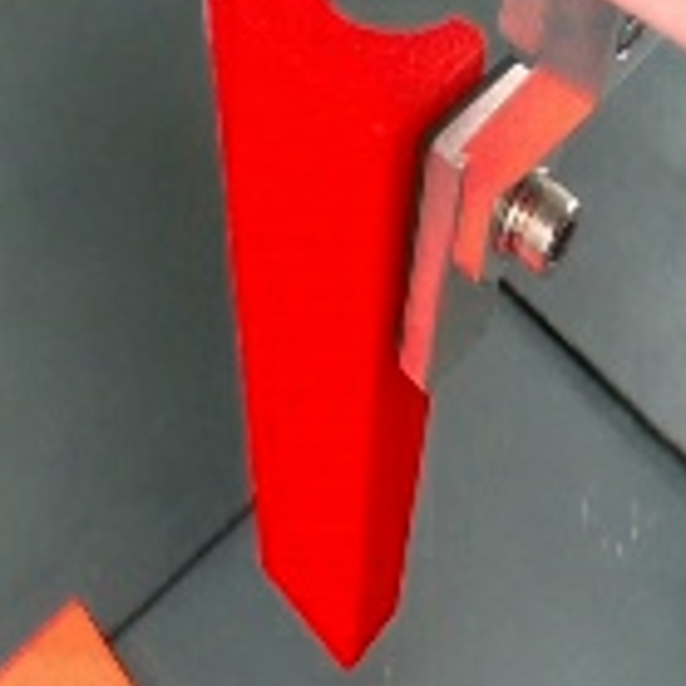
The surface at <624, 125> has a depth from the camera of 42 cm.
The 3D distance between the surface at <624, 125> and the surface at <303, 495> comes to 30 cm.
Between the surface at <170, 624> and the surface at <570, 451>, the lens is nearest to the surface at <170, 624>.
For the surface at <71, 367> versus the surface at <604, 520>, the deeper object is the surface at <604, 520>.
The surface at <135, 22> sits 34 cm from the camera.
